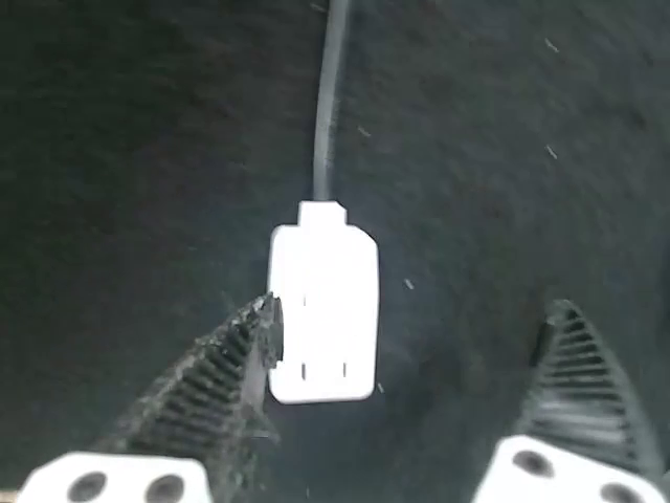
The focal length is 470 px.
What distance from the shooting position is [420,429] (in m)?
0.168

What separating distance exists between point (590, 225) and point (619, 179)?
1.7 centimetres

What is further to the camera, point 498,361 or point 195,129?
point 498,361

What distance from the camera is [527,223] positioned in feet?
0.512

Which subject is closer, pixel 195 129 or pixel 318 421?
pixel 195 129

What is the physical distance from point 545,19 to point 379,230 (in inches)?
3.12

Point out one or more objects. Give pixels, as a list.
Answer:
- socket (321, 313)

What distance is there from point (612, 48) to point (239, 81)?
115mm

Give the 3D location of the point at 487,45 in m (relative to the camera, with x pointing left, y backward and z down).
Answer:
(-0.047, -0.141, -0.059)

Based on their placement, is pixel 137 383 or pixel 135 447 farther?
pixel 137 383

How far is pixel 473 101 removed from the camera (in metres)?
0.144

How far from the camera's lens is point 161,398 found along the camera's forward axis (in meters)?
0.090

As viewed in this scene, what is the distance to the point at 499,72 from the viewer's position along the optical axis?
0.470 ft

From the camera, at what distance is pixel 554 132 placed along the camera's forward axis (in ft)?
0.494

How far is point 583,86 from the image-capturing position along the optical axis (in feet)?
0.488

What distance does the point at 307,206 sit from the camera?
139 mm

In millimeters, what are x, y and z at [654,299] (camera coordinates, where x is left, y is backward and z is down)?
(-117, -172, 19)

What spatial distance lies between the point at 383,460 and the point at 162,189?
118mm
